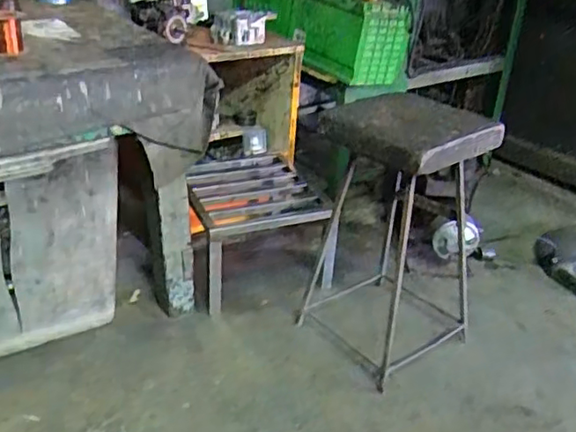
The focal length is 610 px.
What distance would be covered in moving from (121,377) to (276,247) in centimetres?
61.5

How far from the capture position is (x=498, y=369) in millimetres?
1207

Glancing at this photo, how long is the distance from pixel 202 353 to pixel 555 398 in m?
0.68

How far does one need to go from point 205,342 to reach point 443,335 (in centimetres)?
49.7

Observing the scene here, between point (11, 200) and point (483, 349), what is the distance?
3.096 feet

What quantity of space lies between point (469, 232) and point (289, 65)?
24.76 inches

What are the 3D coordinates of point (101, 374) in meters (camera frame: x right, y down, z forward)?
(-0.349, 0.296, 1.140)

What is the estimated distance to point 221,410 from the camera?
1.08 meters

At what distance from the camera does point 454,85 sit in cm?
209.0

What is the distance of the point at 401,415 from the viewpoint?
108.5 centimetres

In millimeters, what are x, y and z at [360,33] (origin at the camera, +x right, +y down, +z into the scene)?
(177, -445, 1484)

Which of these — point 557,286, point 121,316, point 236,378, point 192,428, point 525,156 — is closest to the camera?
point 192,428

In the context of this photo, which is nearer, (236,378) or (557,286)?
(236,378)

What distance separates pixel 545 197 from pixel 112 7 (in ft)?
4.61

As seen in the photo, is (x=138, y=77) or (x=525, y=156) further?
(x=525, y=156)

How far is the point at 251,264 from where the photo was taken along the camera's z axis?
157.8 cm

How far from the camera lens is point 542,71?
6.783ft

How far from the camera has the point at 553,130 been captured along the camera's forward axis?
2.16 meters

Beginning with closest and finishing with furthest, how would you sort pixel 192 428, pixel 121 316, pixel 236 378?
pixel 192 428 → pixel 236 378 → pixel 121 316

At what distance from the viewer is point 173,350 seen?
1.20 m

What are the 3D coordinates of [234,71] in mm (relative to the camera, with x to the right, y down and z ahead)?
(-151, -408, 1727)

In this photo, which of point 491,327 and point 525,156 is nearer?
point 491,327

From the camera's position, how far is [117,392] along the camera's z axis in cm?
110.3
